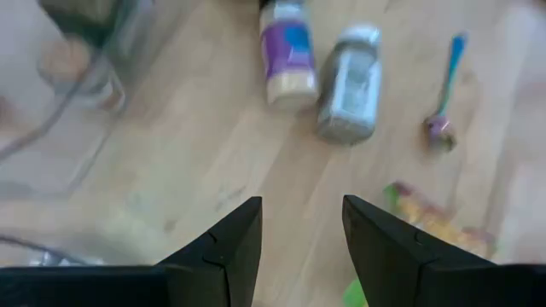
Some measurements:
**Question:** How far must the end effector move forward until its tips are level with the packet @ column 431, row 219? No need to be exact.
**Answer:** 10 cm

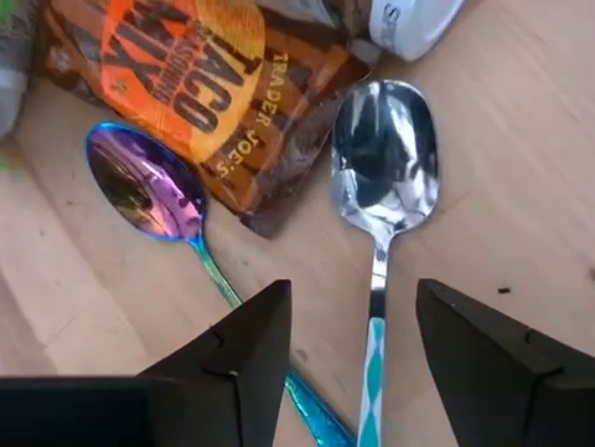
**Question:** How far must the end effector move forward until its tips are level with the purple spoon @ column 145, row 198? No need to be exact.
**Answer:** 5 cm

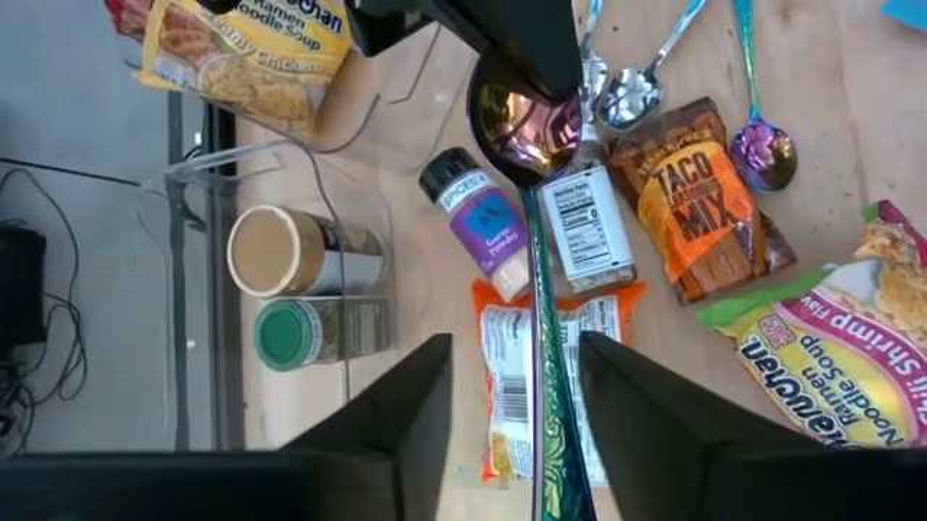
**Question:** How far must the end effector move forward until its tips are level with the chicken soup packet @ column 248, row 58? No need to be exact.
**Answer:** 29 cm

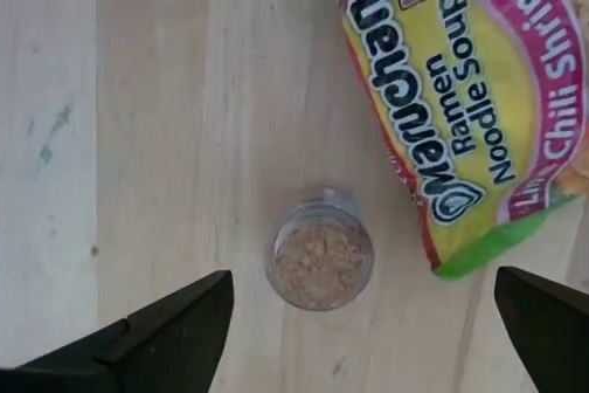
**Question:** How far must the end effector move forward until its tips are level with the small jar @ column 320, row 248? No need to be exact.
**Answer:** 2 cm

